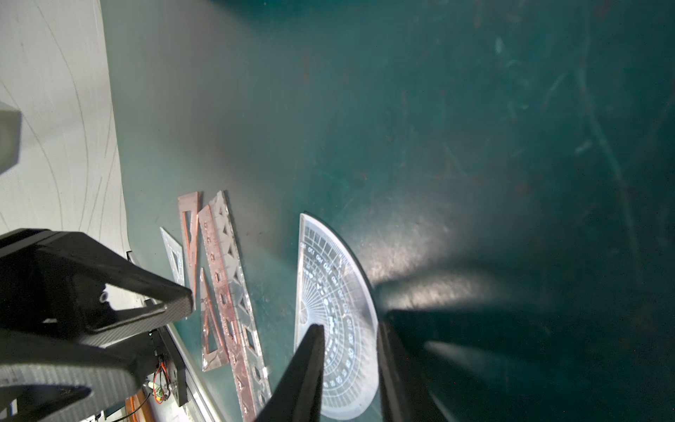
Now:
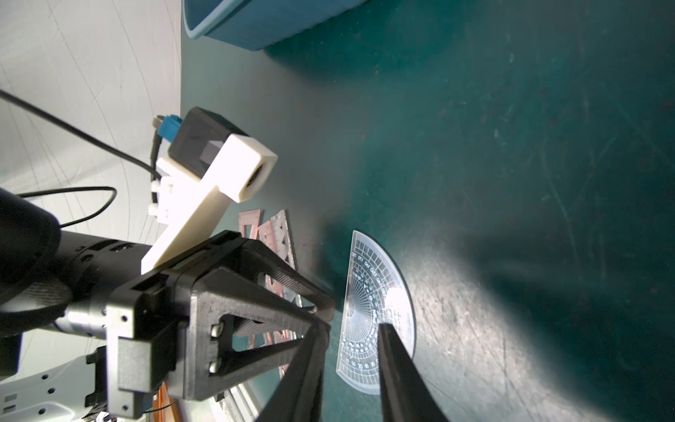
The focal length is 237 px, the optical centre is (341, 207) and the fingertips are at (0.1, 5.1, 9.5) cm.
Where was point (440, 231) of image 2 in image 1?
[412, 210]
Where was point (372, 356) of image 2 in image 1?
[331, 372]
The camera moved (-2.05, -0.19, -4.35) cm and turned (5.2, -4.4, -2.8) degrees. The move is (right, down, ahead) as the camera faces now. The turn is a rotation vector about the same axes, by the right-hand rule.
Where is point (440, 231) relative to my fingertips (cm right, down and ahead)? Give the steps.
In image 1: (412, 210)
Lens distortion: small
Without the rotation = (412, 210) rotated by (-5.2, 4.4, 2.8) degrees = (432, 236)
Parallax in x = 432 − 440 = -8 px, too small to triangulate
Estimated depth ≈ 12.6 cm
Right of the camera = (x − centre x) × depth / focal length = (440 − 341) × 12.6 / 237 = 5.3 cm
Down from the camera = (y − centre y) × depth / focal length = (231 − 207) × 12.6 / 237 = 1.3 cm
From the fingertips = (right, down, depth) − fingertips = (5.3, 1.3, 12.6) − (0.1, 5.1, 9.5) = (5.2, -3.8, 3.1) cm
If I closed now, would that point be between the fingertips? no
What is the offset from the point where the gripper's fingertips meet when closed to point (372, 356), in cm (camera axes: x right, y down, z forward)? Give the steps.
In image 1: (331, 372)
Lens distortion: small
Without the rotation = (331, 372) rotated by (-5.2, 4.4, 2.8) degrees = (340, 406)
Parallax in y = 406 − 356 = 50 px
Pixels from centre = 406 − 207 = 199 px
Depth = (focal length × move down − pixels from centre × move ahead) / parallax = (237 × (-0.19) − 199 × (-4.35)) / 50 = (-45.03 − (-865.65)) / 50 = 820.62 / 50 = 16.4 cm
Right of the camera ≈ 2.1 cm
Down from the camera ≈ 9.6 cm
From the fingertips = (right, down, depth) − fingertips = (2.1, 9.6, 16.4) − (0.1, 5.1, 9.5) = (2.0, 4.5, 6.9) cm
If I closed now, would that point be between the fingertips? no
